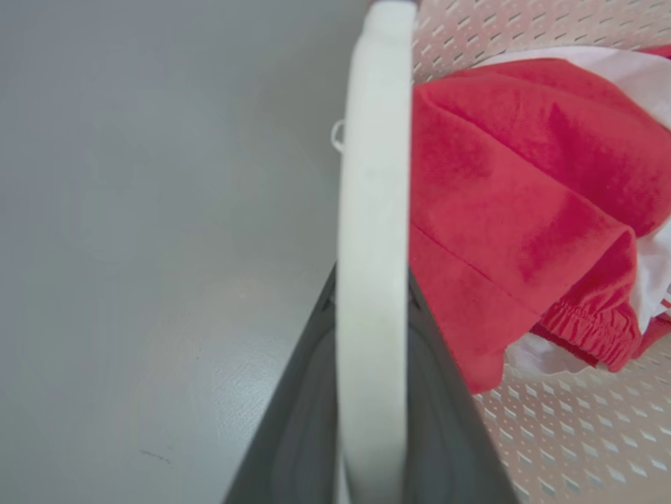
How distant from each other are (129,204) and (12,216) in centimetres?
6.2

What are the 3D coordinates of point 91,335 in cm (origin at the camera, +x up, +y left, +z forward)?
(-4.9, 14.2, 20.7)

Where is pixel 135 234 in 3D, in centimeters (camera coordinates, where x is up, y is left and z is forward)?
(1.0, 11.3, 19.9)

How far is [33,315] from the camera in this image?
0.201 metres

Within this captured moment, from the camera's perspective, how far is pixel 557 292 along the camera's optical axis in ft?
0.371

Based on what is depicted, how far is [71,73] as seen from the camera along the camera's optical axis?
0.594ft

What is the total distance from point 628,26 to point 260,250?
0.220 m

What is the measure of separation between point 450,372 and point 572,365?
0.182m

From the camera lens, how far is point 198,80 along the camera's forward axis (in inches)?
7.42

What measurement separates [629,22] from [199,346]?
0.929 feet

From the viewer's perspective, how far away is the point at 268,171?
201 millimetres

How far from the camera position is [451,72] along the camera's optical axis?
145mm

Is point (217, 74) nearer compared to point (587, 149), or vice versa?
point (587, 149)

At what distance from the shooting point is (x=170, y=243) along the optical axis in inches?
7.96

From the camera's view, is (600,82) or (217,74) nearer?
(600,82)

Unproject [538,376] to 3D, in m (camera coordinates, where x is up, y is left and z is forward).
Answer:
(-0.073, -0.119, 0.192)

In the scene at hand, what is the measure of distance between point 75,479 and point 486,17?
0.341 m

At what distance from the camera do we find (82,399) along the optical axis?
0.213 meters

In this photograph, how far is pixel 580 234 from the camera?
0.114 m

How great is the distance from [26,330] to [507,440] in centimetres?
26.6
